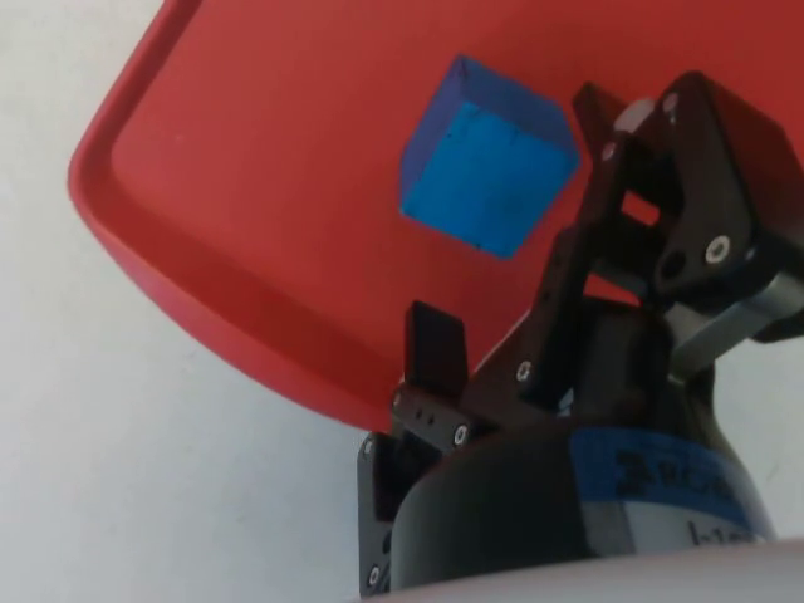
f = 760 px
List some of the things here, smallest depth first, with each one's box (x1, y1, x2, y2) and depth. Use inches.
blue cube: [399, 57, 579, 258]; 10.7 in
red tray: [70, 0, 804, 430]; 13.0 in

